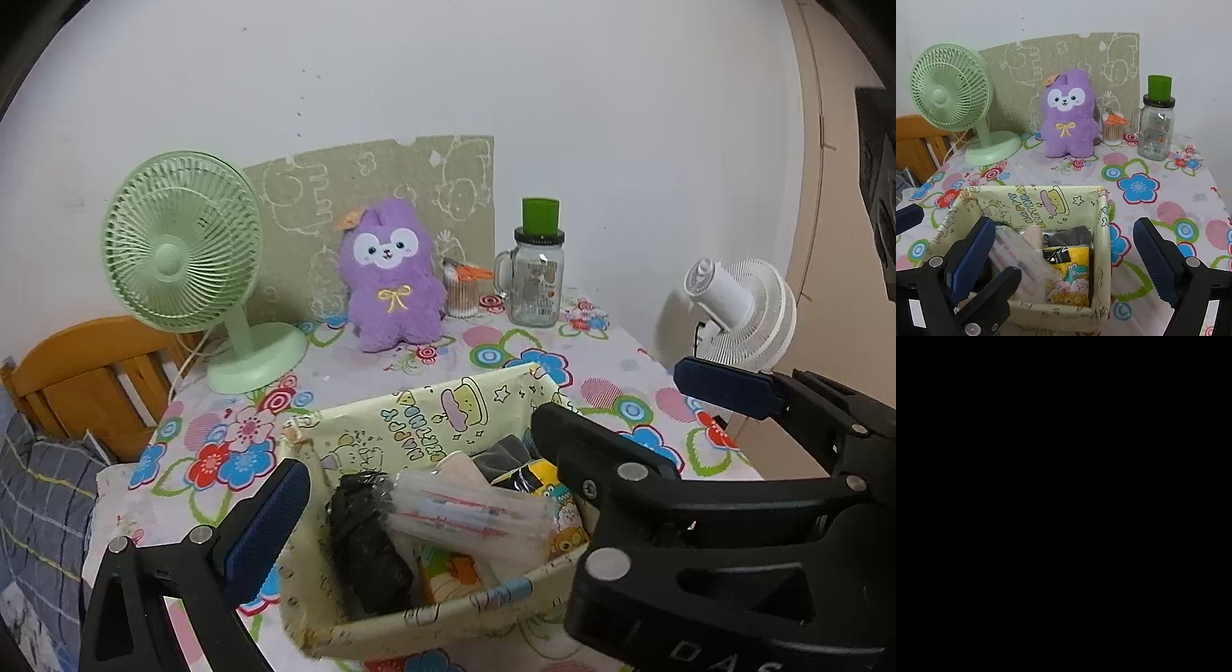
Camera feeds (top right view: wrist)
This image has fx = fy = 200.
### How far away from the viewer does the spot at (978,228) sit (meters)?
0.099 meters

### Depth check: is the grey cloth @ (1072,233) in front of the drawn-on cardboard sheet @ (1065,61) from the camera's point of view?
yes

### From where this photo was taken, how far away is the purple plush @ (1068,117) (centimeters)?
45.3 centimeters

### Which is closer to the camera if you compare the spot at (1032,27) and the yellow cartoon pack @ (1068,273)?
the yellow cartoon pack @ (1068,273)

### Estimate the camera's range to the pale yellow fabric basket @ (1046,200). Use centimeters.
25.8 centimeters

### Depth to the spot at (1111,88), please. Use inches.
20.0 inches

